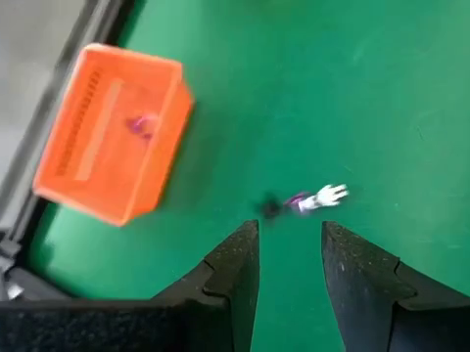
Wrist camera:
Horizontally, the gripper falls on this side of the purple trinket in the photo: right
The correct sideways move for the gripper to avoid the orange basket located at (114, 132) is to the right.
